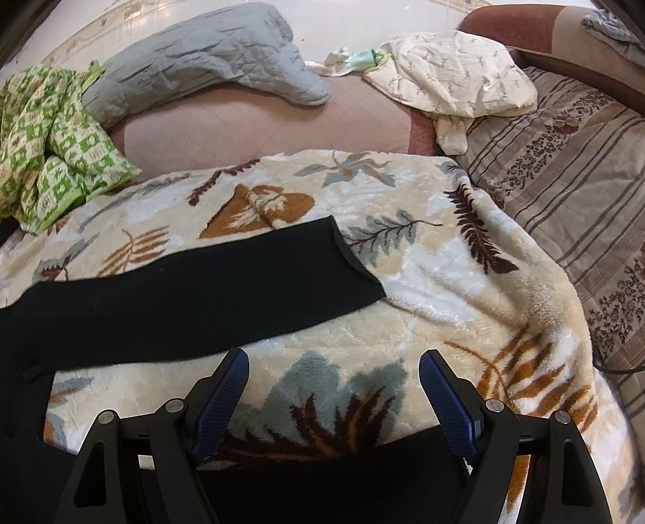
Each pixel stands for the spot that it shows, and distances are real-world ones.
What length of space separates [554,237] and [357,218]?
0.874 ft

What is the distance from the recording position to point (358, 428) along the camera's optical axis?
13.1 cm

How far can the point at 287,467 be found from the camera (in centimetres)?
11.2

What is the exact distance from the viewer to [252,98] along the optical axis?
43.7 cm

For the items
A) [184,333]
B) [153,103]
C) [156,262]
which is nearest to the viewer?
[184,333]

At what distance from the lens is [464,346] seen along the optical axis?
170 mm

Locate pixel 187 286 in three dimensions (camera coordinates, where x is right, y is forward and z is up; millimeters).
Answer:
(-120, 212, -20)

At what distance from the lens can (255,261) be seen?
0.235 meters

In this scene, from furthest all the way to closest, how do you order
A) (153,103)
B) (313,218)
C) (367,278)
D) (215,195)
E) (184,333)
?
(153,103) > (215,195) > (313,218) > (367,278) > (184,333)

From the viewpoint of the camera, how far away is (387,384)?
0.153 m

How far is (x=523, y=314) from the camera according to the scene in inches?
6.44

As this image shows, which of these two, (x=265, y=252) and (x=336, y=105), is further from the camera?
(x=336, y=105)

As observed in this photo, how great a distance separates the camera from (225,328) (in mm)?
183

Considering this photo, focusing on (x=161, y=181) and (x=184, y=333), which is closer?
(x=184, y=333)

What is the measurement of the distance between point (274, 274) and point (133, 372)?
0.472 feet

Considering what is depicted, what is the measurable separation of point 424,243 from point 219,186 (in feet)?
0.985

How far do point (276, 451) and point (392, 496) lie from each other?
0.069 meters

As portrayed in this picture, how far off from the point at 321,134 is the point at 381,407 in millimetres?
489

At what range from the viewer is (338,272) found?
22.3 cm

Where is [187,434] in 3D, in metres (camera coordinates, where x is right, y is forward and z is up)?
(-0.043, 0.062, -0.053)

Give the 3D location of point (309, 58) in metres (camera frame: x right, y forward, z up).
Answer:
(-0.034, 0.458, 0.453)

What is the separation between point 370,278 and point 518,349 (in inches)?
5.39

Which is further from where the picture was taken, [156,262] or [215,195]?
[215,195]
